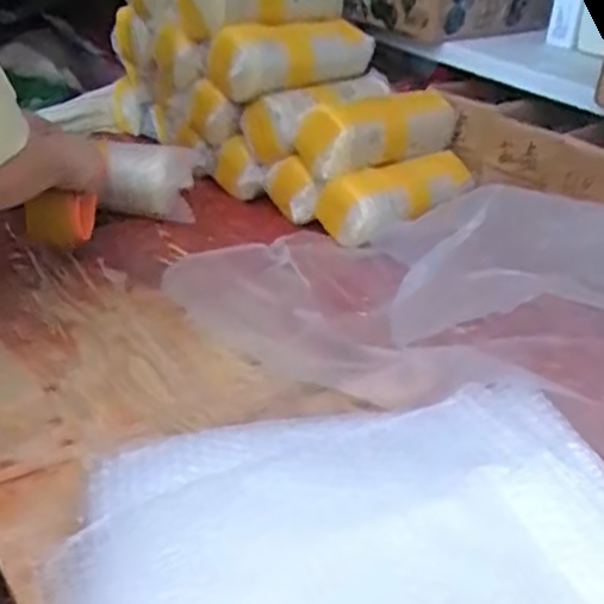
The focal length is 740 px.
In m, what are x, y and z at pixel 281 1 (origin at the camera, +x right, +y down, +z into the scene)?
(-0.028, -0.418, 1.039)

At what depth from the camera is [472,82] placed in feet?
3.804

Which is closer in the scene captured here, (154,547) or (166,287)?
(154,547)

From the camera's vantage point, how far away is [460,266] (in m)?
0.774

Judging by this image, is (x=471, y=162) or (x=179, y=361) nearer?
(x=179, y=361)

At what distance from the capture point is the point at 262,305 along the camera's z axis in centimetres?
79.2

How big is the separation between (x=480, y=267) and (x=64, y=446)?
1.438ft

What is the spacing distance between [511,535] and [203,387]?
0.324 meters

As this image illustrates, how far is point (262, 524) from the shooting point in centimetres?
44.8

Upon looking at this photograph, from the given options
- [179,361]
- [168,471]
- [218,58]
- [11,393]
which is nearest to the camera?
[168,471]

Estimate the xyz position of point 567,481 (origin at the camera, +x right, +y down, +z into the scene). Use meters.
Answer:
(0.172, 0.117, 0.485)

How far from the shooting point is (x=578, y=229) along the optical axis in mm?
765

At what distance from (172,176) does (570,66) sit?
0.641m

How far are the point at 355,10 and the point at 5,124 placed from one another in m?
0.823

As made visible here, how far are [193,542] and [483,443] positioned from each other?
211 mm

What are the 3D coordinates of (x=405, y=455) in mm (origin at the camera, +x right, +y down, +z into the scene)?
(71, 106, 512)

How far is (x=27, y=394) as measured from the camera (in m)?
0.643

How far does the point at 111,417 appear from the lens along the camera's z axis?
24.67 inches

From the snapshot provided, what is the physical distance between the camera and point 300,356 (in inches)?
29.07

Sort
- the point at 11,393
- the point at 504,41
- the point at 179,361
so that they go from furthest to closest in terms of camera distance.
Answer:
the point at 504,41 > the point at 179,361 > the point at 11,393

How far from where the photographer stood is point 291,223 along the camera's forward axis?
0.996m

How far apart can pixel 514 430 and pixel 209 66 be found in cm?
68.7

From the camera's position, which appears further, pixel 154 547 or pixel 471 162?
pixel 471 162
